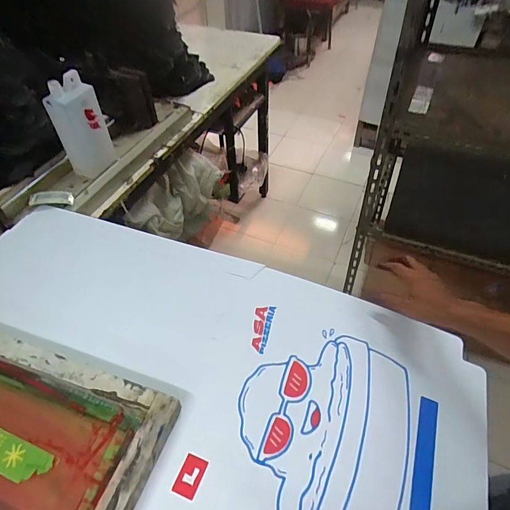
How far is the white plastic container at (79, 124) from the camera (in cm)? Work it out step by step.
Edge pixels: (53, 80), (98, 176)
Actual size ≈ 23.5 cm
Size in pixels = sqrt((98 - 53)^2 + (176 - 80)^2) = 106 px
Focal length ≈ 380 px
Distance = focal length * actual size / size in pixels = 380 * 23.5 / 106 = 84.2 cm
